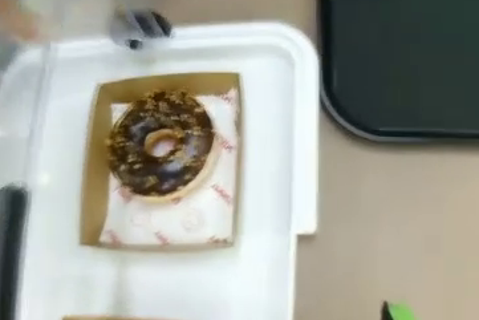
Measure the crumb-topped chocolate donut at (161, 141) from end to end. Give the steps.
Actual size: about 9.1 cm
Opposite edges: (126, 187), (197, 100)
Size in pixels = sqrt((197 - 126)^2 + (187 - 100)^2) = 112 px
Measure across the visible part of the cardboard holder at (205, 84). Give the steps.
Actual size: about 13.2 cm
Opposite edges: (85, 162), (242, 162)
Size in pixels = 242 - 85 = 157 px
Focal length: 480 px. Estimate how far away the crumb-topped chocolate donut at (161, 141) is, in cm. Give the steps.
Distance from the camera = focal length * actual size / size in pixels = 480 * 9.1 / 112 = 39.0 cm
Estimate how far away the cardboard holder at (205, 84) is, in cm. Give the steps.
Distance from the camera = focal length * actual size / size in pixels = 480 * 13.2 / 157 = 40.4 cm
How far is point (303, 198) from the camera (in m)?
0.36
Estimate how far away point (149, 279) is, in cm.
39.3
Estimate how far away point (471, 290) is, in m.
0.34
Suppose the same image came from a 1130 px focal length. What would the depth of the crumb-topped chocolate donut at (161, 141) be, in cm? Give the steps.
Distance from the camera = focal length * actual size / size in pixels = 1130 * 9.1 / 112 = 91.8 cm
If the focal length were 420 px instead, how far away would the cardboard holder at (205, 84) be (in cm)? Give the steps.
Distance from the camera = focal length * actual size / size in pixels = 420 * 13.2 / 157 = 35.3 cm
